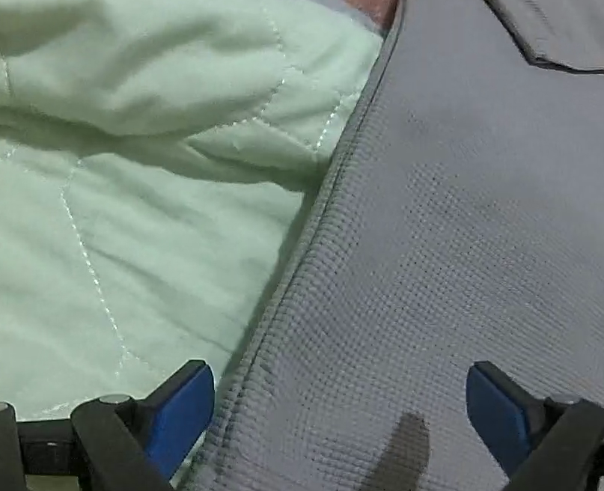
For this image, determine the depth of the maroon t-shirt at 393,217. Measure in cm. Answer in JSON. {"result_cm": null}
How far away does the spot at 287,431 sit from the point where this was shot (cm)? Answer in JSON. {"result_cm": 15.4}
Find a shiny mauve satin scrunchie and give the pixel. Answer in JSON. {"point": null}
Find the long grey knit garment. Give the pixel, then the depth in cm. Answer in JSON. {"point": [538, 197], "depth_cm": 25.5}
Tell me the distance from the viewpoint to the spot at 456,449. Measure in cm. Answer in JSON. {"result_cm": 17.9}
